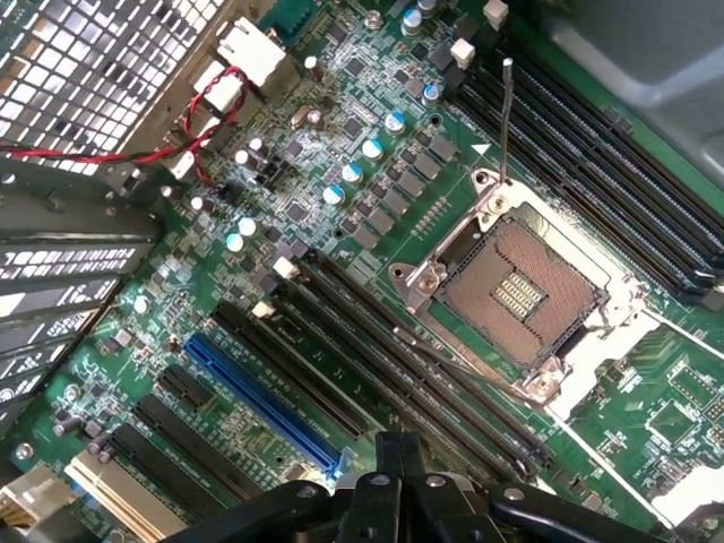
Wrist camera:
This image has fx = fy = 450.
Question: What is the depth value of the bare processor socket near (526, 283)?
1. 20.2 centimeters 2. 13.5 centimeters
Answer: 1

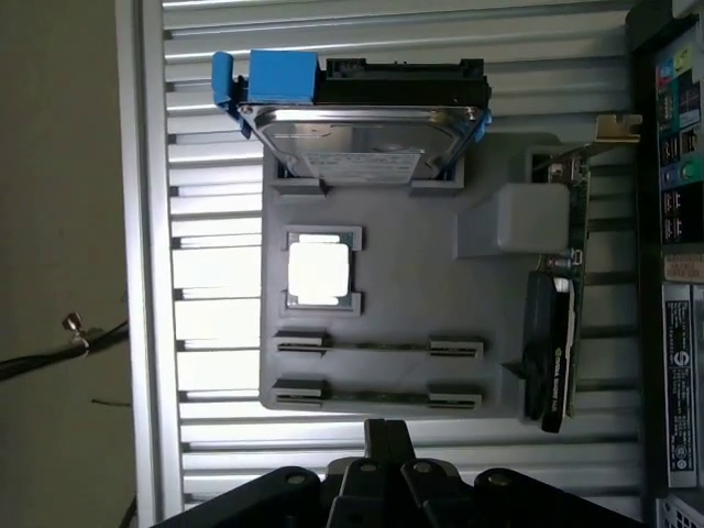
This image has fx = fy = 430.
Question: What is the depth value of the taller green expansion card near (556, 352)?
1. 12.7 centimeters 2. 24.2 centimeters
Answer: 2

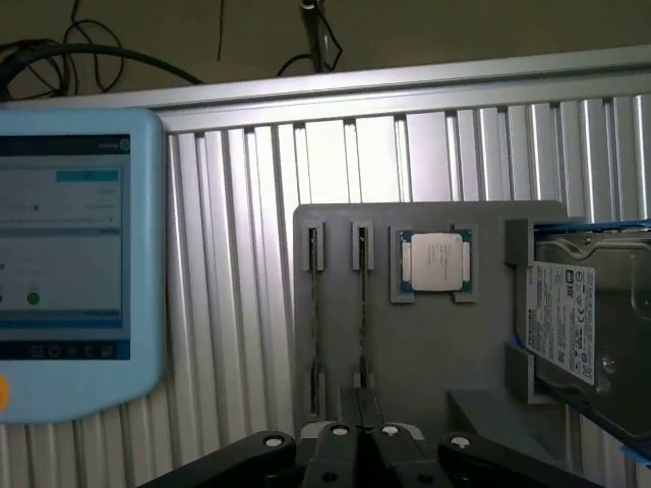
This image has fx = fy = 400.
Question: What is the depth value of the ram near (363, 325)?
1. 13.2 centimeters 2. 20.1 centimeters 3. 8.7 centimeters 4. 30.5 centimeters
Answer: 4

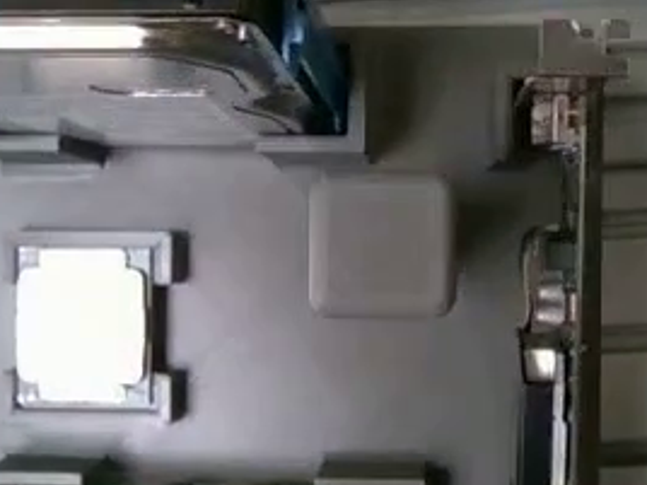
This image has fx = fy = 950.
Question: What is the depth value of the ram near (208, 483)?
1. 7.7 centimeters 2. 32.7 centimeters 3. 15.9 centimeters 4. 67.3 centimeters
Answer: 2

